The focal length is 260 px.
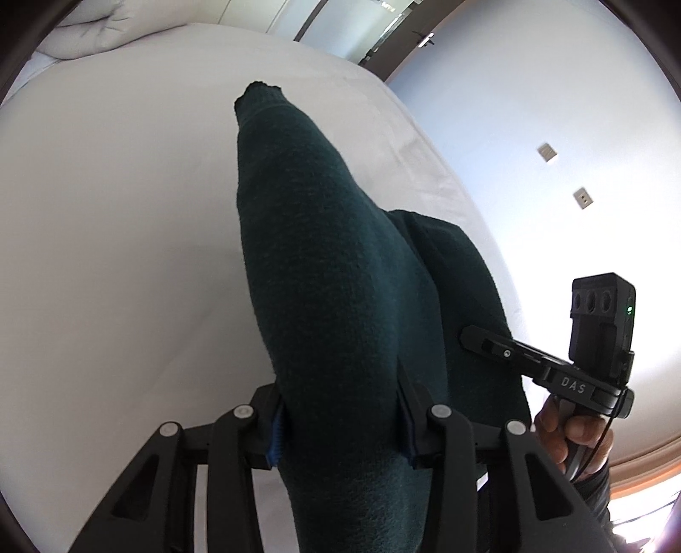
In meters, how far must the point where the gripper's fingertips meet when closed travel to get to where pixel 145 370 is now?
0.16

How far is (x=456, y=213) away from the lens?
21.80 inches

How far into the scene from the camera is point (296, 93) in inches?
18.37

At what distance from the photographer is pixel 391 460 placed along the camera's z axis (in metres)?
0.08

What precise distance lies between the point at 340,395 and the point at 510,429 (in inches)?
2.38

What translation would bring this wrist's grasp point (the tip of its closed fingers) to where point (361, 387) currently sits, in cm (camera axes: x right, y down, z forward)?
(0.7, -0.3, -4.7)

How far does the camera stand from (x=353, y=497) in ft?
0.25

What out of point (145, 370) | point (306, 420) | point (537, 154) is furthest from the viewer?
point (537, 154)

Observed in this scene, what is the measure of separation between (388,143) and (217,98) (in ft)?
1.34

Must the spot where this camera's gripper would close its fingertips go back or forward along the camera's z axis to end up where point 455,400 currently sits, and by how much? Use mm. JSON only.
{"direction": "forward", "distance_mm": 30}

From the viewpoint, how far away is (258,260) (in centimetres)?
9.4

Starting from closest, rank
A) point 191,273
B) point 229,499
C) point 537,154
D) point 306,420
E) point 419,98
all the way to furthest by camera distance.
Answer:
point 229,499 → point 306,420 → point 191,273 → point 537,154 → point 419,98

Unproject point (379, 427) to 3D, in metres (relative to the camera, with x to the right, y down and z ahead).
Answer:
(0.014, 0.048, 0.083)

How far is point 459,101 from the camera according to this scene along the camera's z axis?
1.34m

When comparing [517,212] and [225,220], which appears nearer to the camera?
[225,220]

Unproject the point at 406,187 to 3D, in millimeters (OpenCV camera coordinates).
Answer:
(134, -216, 489)

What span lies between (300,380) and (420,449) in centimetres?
4.5

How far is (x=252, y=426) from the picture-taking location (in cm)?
7.2

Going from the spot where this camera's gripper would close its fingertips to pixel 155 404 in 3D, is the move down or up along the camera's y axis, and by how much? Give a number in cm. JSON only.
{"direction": "down", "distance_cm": 5.3}

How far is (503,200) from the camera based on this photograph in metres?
1.25

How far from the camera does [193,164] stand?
0.843 ft

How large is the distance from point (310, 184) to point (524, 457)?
4.76 inches

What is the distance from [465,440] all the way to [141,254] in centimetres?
27.0

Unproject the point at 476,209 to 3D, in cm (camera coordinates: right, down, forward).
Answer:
(38.7, -23.7, 64.2)

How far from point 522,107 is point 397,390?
1.86m

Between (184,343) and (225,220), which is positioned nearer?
(184,343)

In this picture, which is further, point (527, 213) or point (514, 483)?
point (527, 213)
